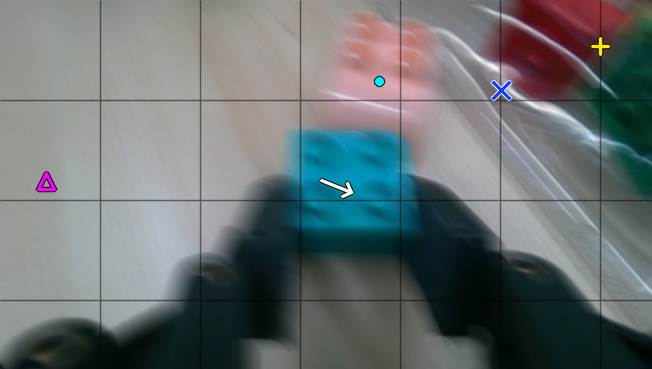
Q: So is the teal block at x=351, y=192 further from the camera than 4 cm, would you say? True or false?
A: True.
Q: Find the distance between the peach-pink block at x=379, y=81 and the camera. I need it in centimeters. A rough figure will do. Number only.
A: 12
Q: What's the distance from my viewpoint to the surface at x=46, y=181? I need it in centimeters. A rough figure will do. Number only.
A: 12
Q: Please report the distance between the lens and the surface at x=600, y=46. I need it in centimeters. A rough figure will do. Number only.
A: 12
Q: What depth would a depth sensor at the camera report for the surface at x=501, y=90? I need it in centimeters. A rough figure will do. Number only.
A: 14
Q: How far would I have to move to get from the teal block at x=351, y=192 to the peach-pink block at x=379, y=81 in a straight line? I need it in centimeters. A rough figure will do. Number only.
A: 5
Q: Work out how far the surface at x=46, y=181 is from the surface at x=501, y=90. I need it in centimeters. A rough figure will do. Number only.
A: 17
